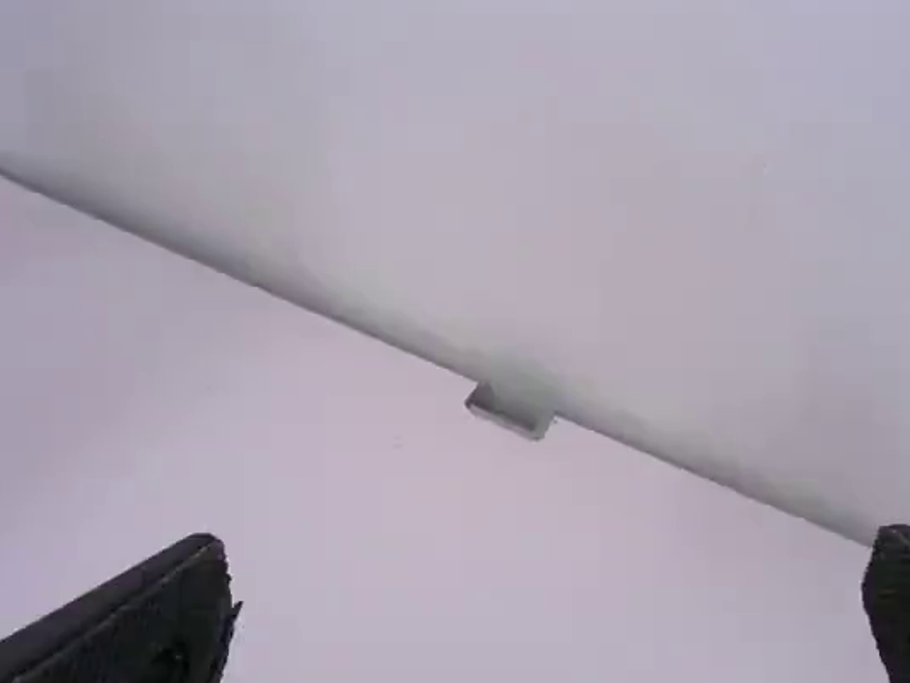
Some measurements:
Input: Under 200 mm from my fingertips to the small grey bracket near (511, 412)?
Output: Nope
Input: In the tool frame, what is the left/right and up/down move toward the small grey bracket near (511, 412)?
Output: Left: 30 mm; down: 217 mm
